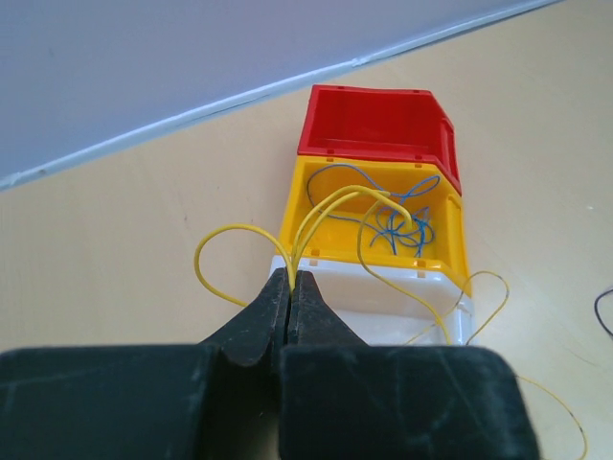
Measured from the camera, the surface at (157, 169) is 48.6 cm away.
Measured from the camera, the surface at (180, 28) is 46.2 cm away.
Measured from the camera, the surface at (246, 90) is 56.9 cm away.
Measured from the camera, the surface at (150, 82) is 49.6 cm away.
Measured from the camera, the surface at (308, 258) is 31.4 cm away.
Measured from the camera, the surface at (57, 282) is 39.7 cm away.
